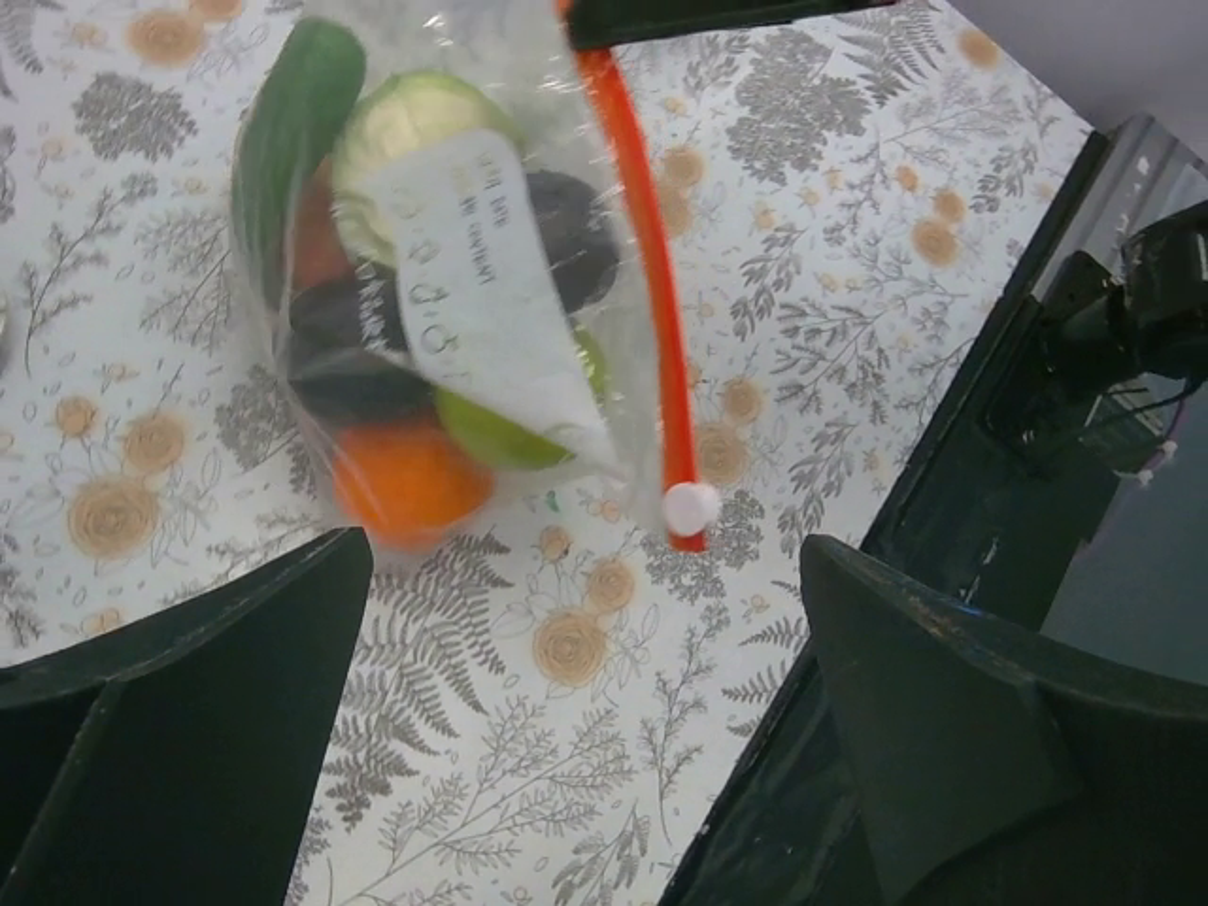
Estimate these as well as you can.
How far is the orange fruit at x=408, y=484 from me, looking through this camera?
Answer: 31.4 cm
